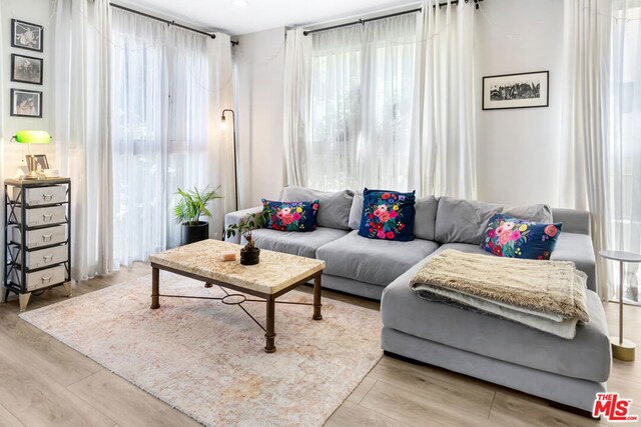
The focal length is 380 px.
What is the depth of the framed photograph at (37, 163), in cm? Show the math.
Opposite edges: (26, 162), (48, 162)
Real size ≈ 17.8 cm
Size in the image = 48 − 26 = 22 px
Distance from the camera = focal length × real size ÷ size in the image = 380 × 17.8 ÷ 22 = 307.5 cm
